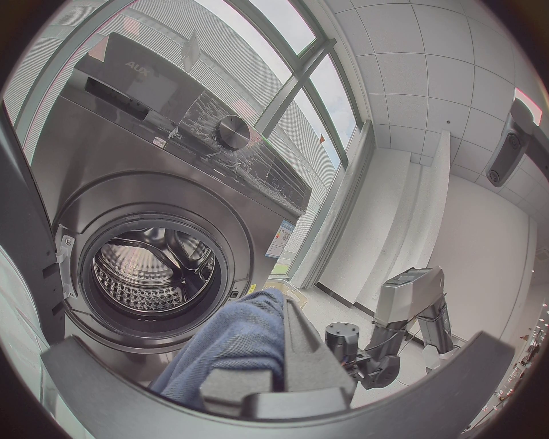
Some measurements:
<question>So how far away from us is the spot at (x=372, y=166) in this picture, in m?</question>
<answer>2.278</answer>
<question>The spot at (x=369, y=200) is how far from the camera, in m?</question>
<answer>2.179</answer>
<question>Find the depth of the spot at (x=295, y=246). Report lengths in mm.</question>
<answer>2049</answer>
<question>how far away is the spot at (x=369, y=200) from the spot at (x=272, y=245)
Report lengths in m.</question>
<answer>2.407</answer>
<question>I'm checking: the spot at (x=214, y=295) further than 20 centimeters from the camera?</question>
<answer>Yes.</answer>
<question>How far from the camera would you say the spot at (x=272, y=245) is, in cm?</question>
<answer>40.2</answer>
